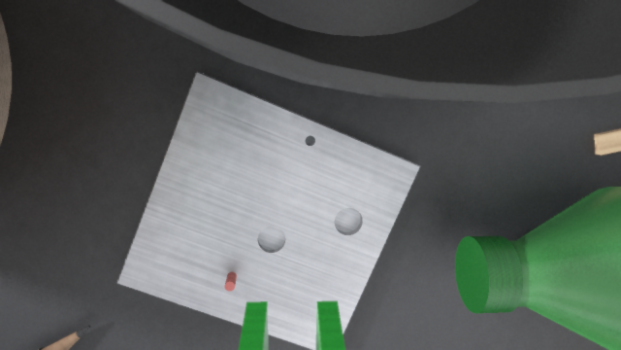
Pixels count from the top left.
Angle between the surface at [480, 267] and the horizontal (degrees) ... 90
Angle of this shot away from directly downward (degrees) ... 11
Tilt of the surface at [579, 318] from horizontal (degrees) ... 44
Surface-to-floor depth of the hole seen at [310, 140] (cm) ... 0.6
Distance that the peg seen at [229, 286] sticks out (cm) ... 1.0
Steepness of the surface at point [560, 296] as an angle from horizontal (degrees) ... 29
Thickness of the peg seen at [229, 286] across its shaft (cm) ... 0.4
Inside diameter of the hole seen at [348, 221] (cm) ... 1.3
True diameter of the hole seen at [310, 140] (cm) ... 0.4
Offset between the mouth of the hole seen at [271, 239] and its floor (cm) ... 0.4
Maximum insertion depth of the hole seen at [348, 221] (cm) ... 0.4
